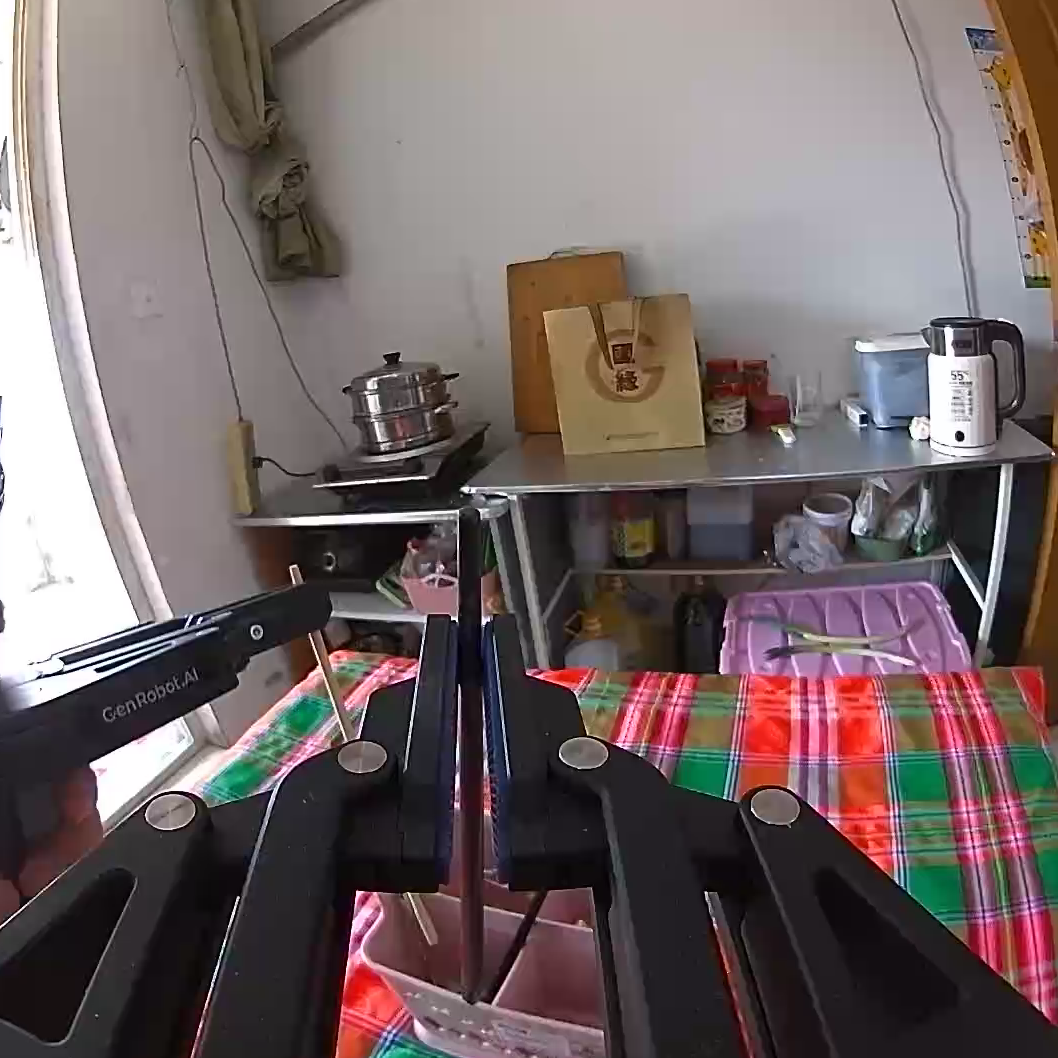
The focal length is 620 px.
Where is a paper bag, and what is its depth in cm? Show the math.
Pixel: (625, 374)
Edge pixels: (554, 386), (697, 367)
Span in pixels = sqrt((697 - 554)^2 + (386 - 367)^2) = 144 px
Real span: about 30.7 cm
Depth = focal length * real span / span in pixels = 620 * 30.7 / 144 = 132.2 cm
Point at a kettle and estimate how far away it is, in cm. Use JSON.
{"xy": [964, 410], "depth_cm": 81.2}
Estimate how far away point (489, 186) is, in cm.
149.6
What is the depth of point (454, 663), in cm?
10.4
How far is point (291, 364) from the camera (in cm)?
170.4
